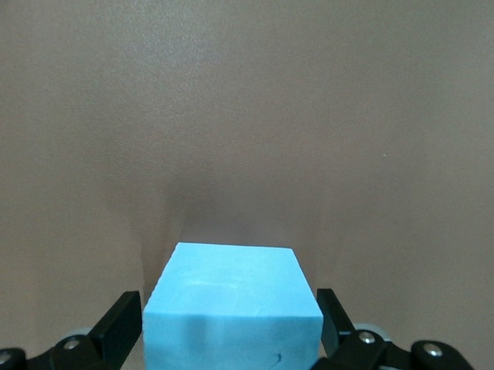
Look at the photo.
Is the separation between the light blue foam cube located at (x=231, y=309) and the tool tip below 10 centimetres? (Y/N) Y
